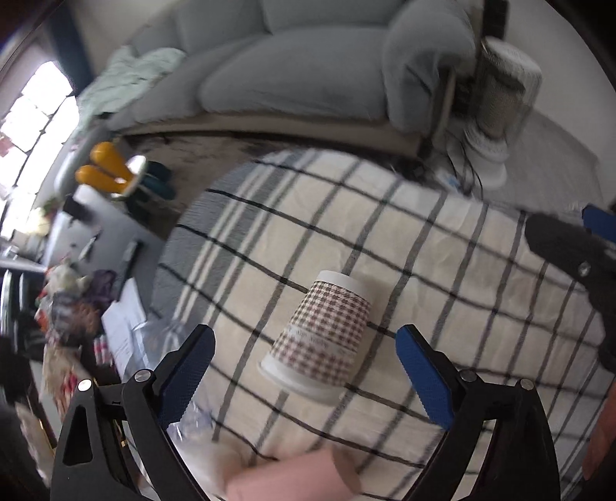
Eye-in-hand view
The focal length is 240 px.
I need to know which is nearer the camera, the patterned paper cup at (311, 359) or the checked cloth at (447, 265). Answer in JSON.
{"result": "patterned paper cup"}
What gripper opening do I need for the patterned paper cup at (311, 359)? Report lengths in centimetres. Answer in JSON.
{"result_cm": 5.4}
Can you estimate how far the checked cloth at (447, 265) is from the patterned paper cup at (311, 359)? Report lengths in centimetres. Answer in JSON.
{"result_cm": 15.8}
